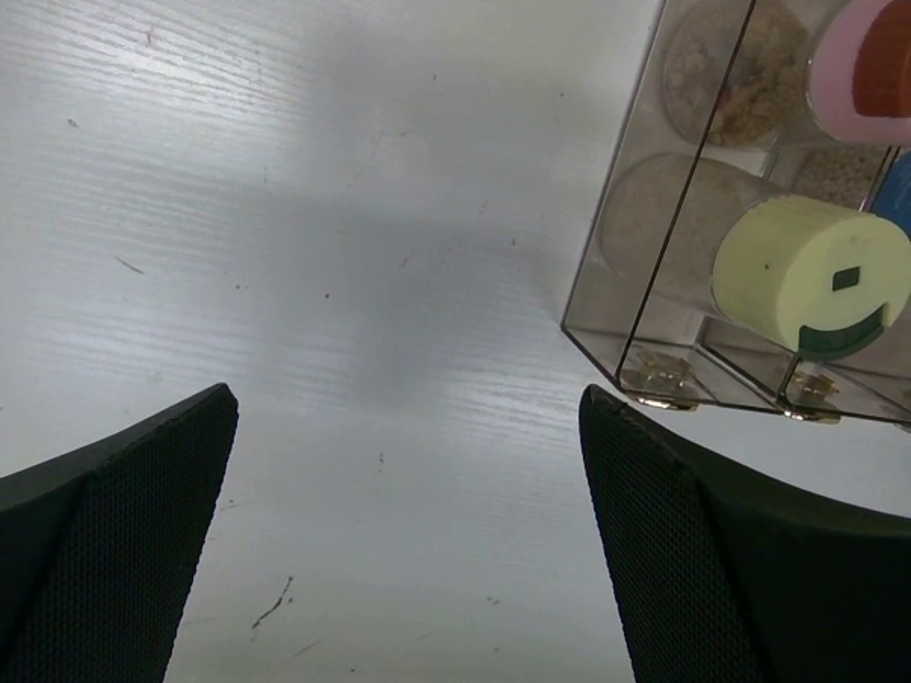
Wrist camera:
Estimate how far the pink-capped jar located at (818,77) sits to the left or right of the gripper tips.
Options: left 5 inches | right 5 inches
right 5 inches
How far to go forward till I'm level with the pink-capped jar located at (818,77)?
Options: 8 inches | 18 inches | 2 inches | 4 inches
4 inches
